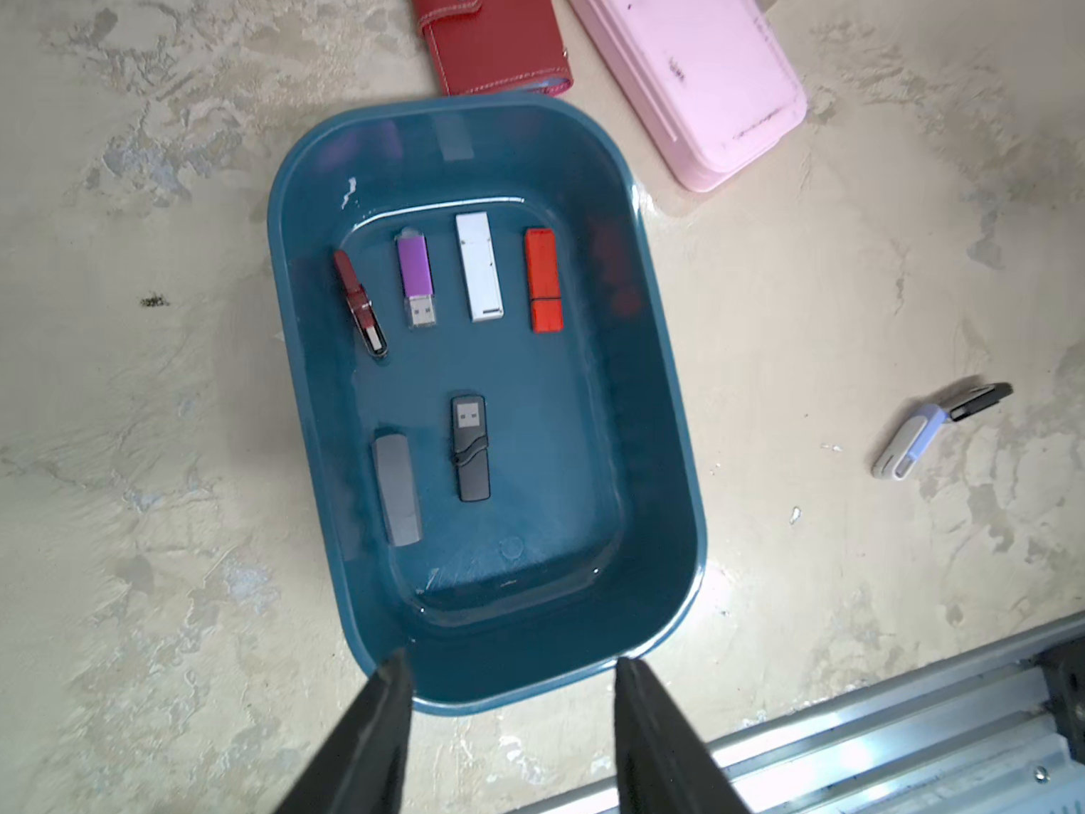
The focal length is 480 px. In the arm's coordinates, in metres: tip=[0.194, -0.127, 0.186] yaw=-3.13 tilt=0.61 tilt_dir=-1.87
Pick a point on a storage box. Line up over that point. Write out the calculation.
Storage box: pixel (654, 426)
Spot straight below the gripper: (458, 549)
Error right in the picture ≈ 0.096 m
Error up in the picture ≈ 0.061 m
Picture right, in the arm's axes = (cos(yaw), sin(yaw)) = (cos(-3.13), sin(-3.13)) = (-1.000, -0.012)
Picture up, in the arm's axes = (-sin(yaw), cos(yaw)) = (0.012, -1.000)
Move = error right × picture right + error up × picture up = 0.096 × (-1.000, -0.012) + 0.061 × (0.012, -1.000) = (-0.095, -0.062) m
Goal = tip + move = (0.194, -0.127) + (-0.095, -0.062) = (0.099, -0.189) m
Length of the move = √((-0.095)² + (-0.062)²) = 0.113 m
Lined up already (within 0.02 m)? 0.113 ≥ 0.02, so no
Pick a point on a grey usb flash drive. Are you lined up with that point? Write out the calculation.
Grey usb flash drive: pixel (398, 490)
Spot straight below the gripper: (458, 549)
Error right in the picture ≈ -0.032 m
Error up in the picture ≈ 0.030 m
Picture right, in the arm's axes = (cos(yaw), sin(yaw)) = (cos(-3.13), sin(-3.13)) = (-1.000, -0.012)
Picture up, in the arm's axes = (-sin(yaw), cos(yaw)) = (0.012, -1.000)
Move = error right × picture right + error up × picture up = -0.032 × (-1.000, -0.012) + 0.030 × (0.012, -1.000) = (0.032, -0.030) m
Goal = tip + move = (0.194, -0.127) + (0.032, -0.030) = (0.226, -0.157) m
Length of the move = √(0.032² + (-0.030)²) = 0.044 m
Lined up (within 0.02 m)? 0.044 ≥ 0.02, so no
